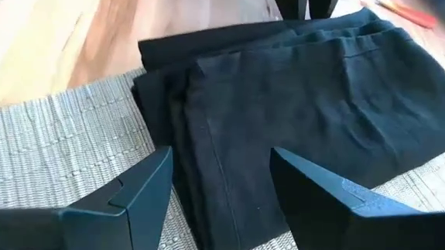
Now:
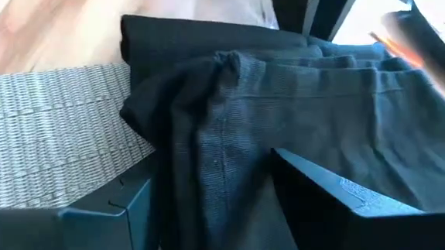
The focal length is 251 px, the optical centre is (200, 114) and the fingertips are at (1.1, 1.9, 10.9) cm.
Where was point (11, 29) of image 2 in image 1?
[90, 59]
